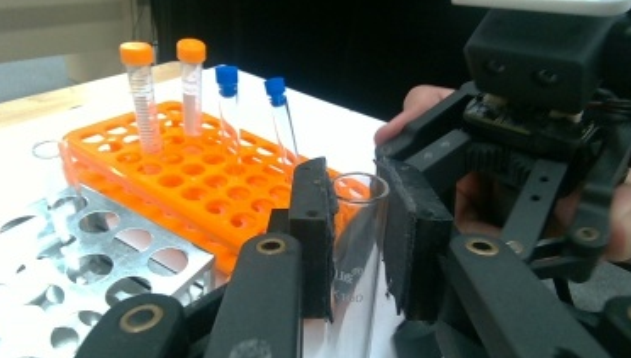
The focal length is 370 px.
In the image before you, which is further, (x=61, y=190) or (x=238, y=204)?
(x=238, y=204)

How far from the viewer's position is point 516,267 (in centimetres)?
6.4

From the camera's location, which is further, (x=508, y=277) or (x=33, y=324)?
(x=33, y=324)

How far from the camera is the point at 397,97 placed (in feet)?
3.686

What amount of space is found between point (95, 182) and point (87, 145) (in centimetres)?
3.0

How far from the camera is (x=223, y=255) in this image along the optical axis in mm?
247

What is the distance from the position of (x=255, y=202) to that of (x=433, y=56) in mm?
916

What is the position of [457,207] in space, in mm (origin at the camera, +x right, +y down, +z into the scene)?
(79, 16, 206)

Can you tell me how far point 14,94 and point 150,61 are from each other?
6.847 ft

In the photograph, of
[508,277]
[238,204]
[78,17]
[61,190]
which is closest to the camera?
[508,277]

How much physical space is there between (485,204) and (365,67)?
101.1 centimetres

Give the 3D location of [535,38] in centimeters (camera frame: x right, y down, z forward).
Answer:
(8.4, -5.4, 14.1)

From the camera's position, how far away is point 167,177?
27.5cm

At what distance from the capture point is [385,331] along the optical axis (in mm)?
252

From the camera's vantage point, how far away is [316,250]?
0.259 feet

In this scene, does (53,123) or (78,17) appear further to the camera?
(78,17)

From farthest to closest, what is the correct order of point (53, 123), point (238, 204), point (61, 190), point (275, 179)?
point (53, 123) → point (275, 179) → point (238, 204) → point (61, 190)

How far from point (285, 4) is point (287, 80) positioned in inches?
9.79

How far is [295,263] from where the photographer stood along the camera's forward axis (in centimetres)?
6.6

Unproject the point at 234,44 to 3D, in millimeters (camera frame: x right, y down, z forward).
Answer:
(-305, -507, 1397)

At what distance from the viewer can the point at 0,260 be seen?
16.1 centimetres

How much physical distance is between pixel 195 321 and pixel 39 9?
1.783m

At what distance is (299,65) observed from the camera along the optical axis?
1280 millimetres
